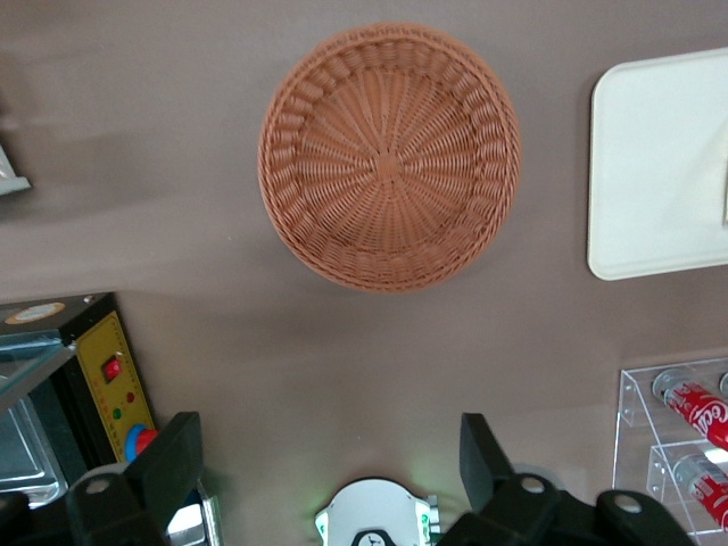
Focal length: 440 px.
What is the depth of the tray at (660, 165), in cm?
55.3
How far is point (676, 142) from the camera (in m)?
0.543
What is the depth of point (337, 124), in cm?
51.7
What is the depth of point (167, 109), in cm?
51.8
